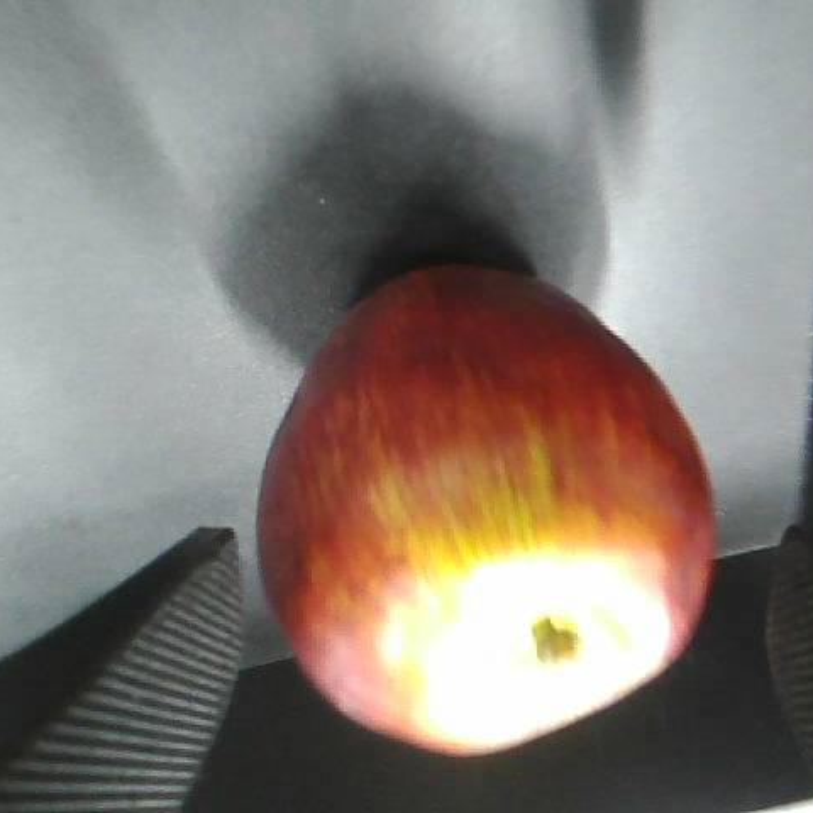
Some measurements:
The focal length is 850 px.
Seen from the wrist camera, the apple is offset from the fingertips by 0.3 cm left.
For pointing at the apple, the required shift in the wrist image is up.
